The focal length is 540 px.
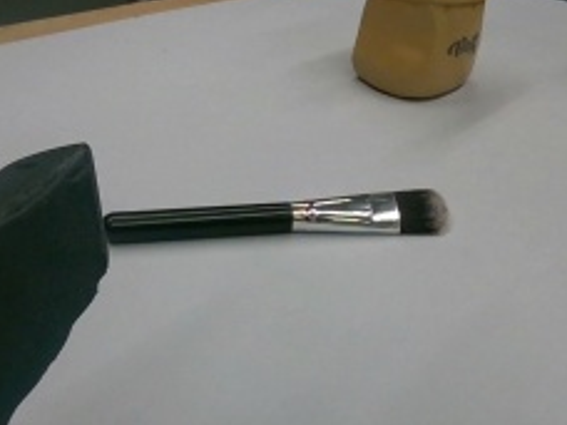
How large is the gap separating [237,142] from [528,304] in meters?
0.165

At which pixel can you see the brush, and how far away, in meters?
(277,219), 0.220 meters

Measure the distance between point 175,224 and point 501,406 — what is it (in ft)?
0.436

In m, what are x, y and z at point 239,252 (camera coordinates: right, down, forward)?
(-0.017, 0.016, 0.221)

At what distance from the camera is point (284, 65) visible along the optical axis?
0.375m

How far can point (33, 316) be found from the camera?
0.239 feet

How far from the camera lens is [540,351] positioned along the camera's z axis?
182 millimetres

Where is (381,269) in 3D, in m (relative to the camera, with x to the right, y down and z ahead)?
(0.039, 0.023, 0.214)

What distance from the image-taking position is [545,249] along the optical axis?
224mm

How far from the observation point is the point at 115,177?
0.260 metres

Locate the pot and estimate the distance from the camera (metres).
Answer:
(416, 28), 0.311 metres

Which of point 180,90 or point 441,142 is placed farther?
point 180,90

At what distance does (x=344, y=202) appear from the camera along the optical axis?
230 mm

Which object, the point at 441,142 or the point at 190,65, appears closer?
the point at 441,142

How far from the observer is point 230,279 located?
0.682 ft

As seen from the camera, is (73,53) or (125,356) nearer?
(125,356)

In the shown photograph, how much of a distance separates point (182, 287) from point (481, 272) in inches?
4.59

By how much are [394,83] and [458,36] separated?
0.048 metres

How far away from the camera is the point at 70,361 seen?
0.178 metres
